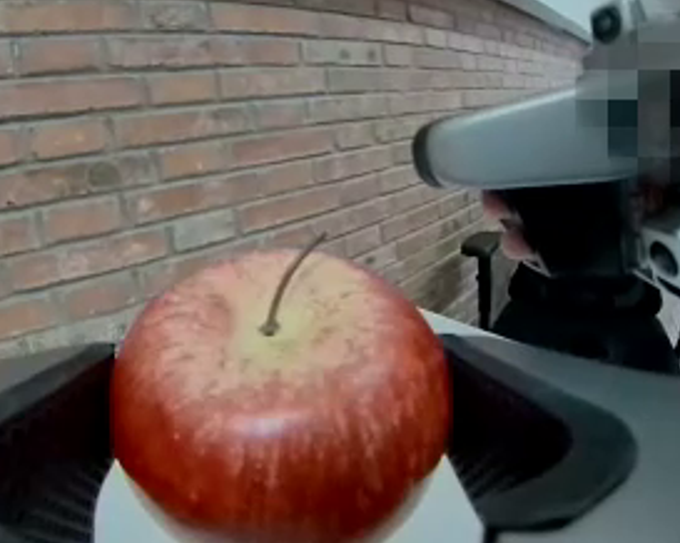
[INFO] apple (x, y): column 280, row 402
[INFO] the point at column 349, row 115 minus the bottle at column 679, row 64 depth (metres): Not found.
[INFO] the point at column 457, row 282 distance from lens (metres): 1.192
